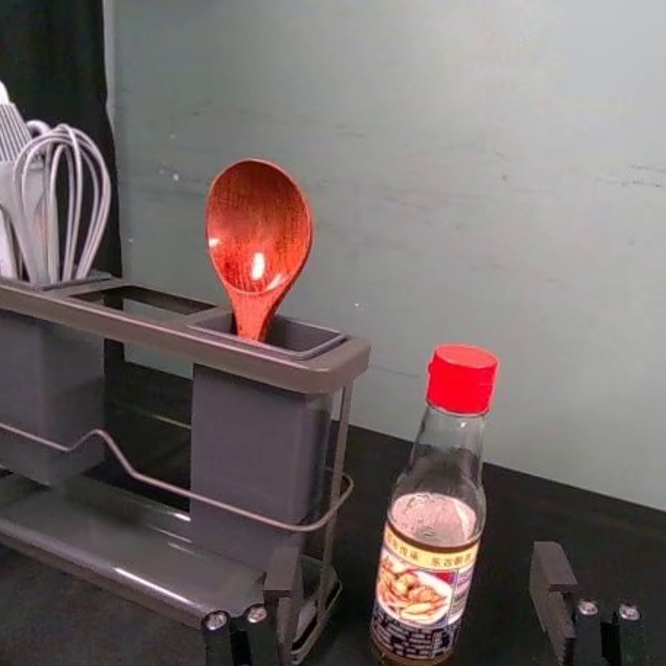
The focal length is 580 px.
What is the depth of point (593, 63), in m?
0.677
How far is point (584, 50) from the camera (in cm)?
67.6
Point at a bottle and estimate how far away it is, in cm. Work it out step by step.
Location: (434, 522)
Opposite edges: (390, 500), (484, 521)
Apparent size = sqrt((484 - 390)**2 + (521 - 500)**2) = 96 px
True size ~ 4.4 cm
Distance from the camera = focal length * true size / apparent size = 580 * 4.4 / 96 = 26.6 cm
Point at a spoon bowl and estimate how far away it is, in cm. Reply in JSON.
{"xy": [259, 222], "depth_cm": 29.9}
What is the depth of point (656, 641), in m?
0.342
